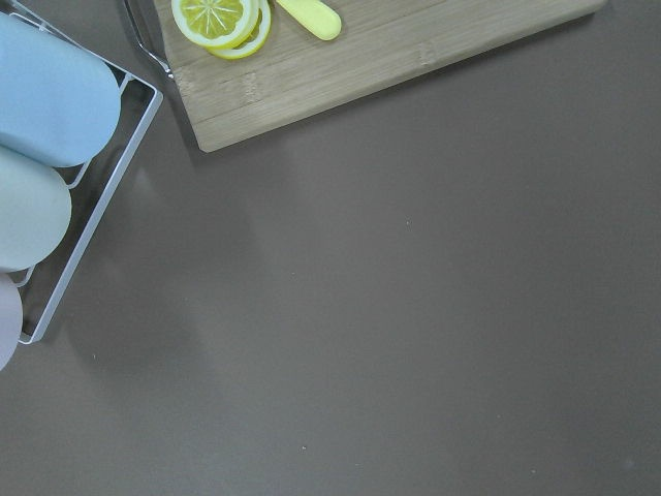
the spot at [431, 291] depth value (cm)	39
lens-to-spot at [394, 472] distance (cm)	39
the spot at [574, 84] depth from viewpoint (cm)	38
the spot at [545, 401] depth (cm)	39
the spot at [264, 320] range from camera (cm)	39
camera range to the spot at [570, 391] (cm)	39
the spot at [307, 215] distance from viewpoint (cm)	38
